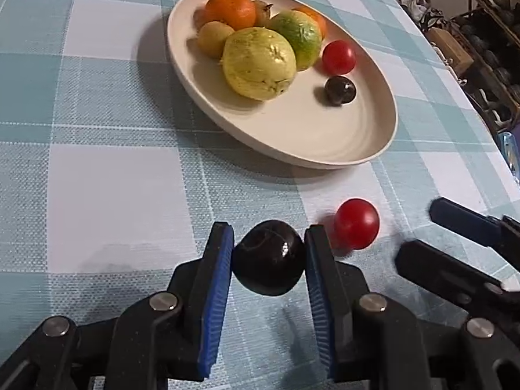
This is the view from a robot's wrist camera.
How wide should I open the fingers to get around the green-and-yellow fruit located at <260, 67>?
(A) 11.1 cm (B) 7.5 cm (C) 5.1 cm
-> (C) 5.1 cm
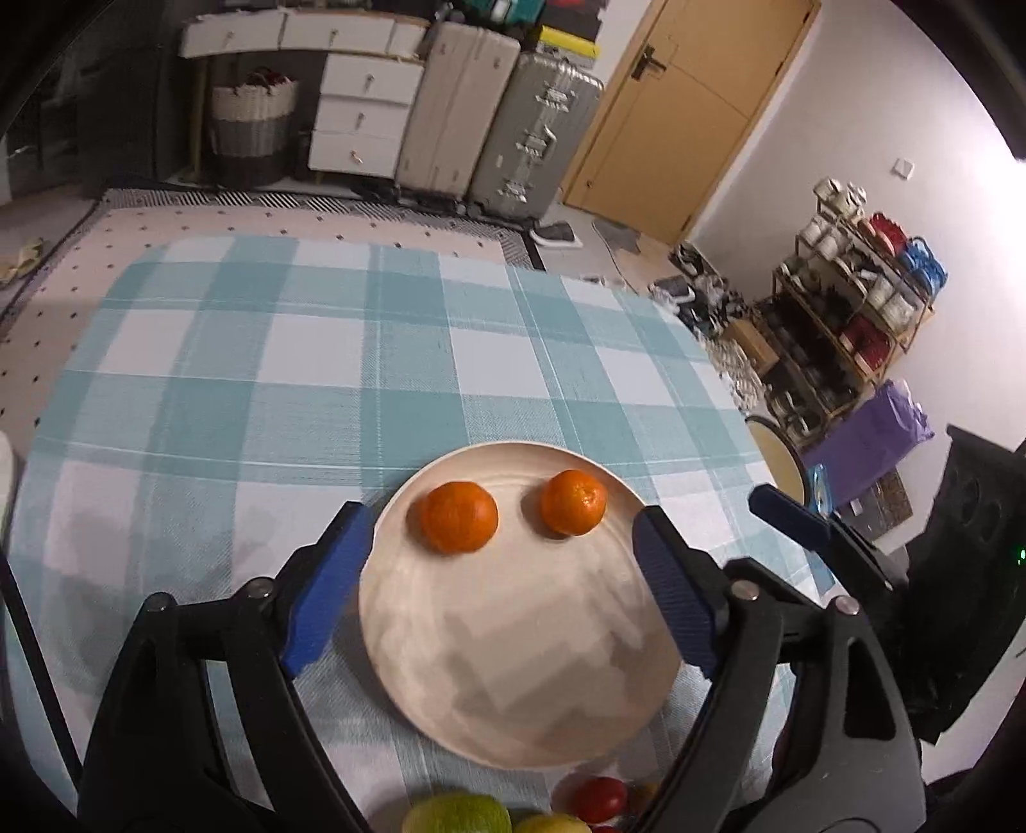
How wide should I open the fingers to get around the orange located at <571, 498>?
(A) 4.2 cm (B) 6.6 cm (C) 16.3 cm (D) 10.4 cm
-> (A) 4.2 cm
